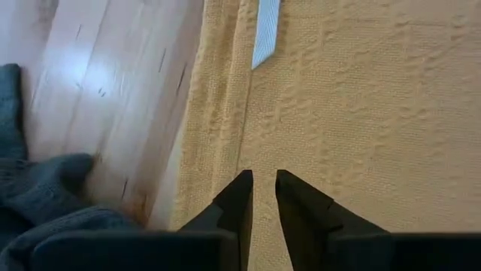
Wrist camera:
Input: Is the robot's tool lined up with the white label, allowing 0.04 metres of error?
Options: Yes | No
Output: No
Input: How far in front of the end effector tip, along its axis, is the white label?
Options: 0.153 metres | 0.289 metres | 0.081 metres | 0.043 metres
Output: 0.081 metres
